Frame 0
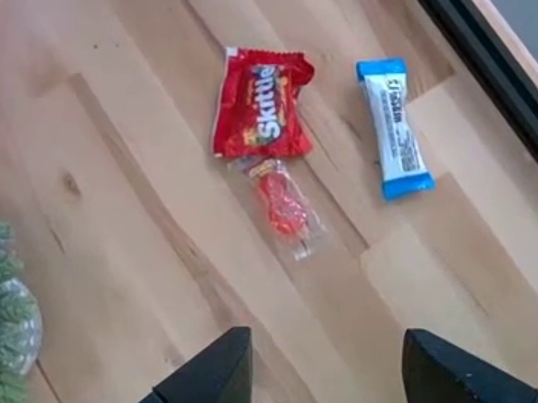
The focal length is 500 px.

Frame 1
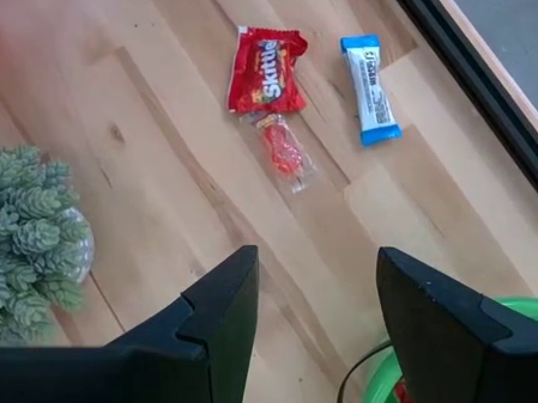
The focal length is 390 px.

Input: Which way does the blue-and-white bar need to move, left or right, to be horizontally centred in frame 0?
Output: left
